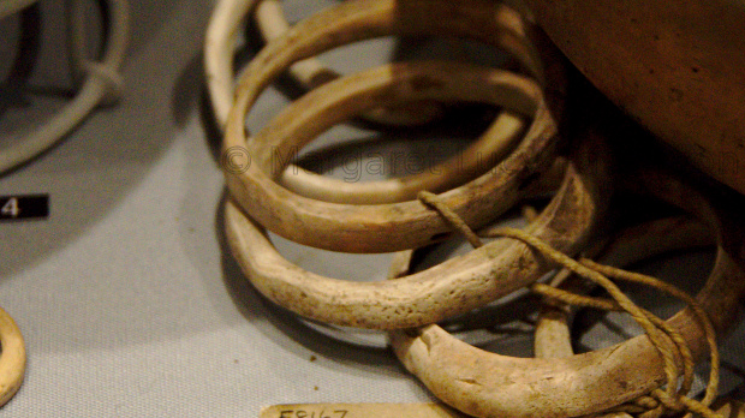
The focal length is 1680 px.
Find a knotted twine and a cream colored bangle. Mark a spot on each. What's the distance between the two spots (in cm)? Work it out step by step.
Knotted twine: pixel (642, 318), depth ≈ 30.0 cm
Cream colored bangle: pixel (445, 276), depth ≈ 30.9 cm
Gap across the image ≈ 3.6 cm
Depth gap = 30.9 - 30.0 = 0.9 cm
Total distance = √(gap across the image² + depth gap²) = √(3.6² + 0.9²) = 3.7 cm
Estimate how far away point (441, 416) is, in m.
0.314
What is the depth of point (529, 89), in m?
0.344
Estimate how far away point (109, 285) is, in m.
0.340
